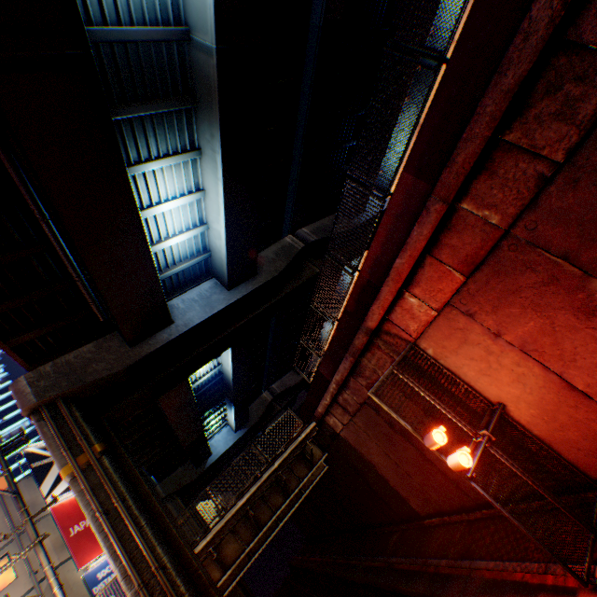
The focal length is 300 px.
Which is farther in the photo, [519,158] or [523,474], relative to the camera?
[523,474]

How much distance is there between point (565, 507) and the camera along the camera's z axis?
604 cm

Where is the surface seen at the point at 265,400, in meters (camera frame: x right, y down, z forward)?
(-4.35, 13.41, 39.19)

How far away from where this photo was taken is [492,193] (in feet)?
16.9

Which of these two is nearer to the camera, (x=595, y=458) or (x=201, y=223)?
(x=595, y=458)

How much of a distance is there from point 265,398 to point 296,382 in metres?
4.77

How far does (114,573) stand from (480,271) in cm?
2602

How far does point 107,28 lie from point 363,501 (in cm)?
2194

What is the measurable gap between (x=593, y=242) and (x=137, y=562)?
1431 centimetres

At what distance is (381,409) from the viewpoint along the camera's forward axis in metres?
10.9

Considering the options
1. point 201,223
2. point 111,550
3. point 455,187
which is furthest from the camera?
point 201,223

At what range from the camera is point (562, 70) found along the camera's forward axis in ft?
12.9

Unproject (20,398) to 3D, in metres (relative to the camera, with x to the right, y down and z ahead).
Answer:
(-10.78, 3.89, 11.59)

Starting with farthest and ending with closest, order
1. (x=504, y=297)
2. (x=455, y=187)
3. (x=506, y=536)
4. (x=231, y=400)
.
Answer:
(x=231, y=400)
(x=506, y=536)
(x=504, y=297)
(x=455, y=187)

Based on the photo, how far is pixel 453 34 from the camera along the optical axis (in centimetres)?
467

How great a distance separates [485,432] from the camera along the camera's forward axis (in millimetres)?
6559

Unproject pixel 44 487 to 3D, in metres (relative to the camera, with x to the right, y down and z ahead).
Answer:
(-16.81, 12.49, 19.73)

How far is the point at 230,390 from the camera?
27234 mm

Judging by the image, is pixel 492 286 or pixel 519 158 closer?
pixel 519 158

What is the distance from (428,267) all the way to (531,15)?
4089 mm

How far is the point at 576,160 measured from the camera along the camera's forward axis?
4262 millimetres

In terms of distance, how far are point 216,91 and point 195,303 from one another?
9.57m

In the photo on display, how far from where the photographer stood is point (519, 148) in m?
4.61
